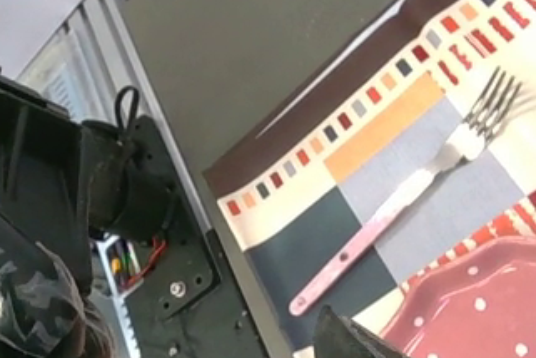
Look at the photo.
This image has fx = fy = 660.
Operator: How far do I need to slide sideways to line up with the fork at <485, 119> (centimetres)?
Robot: Around 20.5 centimetres to the right.
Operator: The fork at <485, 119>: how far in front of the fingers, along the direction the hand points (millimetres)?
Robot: About 248 millimetres, forward only.
